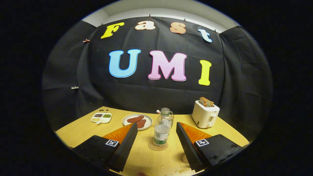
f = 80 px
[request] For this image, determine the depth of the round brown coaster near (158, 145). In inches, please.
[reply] 10.3
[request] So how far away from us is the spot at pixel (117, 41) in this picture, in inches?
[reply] 22.5
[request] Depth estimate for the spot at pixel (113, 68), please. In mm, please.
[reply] 618
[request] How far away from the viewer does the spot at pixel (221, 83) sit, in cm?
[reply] 73.9
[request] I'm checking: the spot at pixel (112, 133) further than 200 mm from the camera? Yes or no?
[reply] No.
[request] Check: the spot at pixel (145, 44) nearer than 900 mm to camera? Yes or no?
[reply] Yes.
